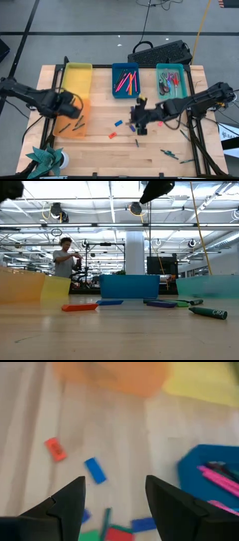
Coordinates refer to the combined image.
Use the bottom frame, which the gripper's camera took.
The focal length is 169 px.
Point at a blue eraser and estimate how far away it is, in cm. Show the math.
Location: (96, 470)
Endpoints: (88, 459), (102, 482)
Size in pixels = √((102 - 88)² + (482 - 459)²) = 27 px
Real size ≈ 5.0 cm
Depth = focal length · real size / size in pixels = 169 · 5.0 / 27 = 31.3 cm
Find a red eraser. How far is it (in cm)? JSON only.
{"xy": [55, 448], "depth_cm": 30.9}
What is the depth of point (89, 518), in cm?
28.2
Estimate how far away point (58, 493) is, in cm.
7.9
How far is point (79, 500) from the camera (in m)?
0.086
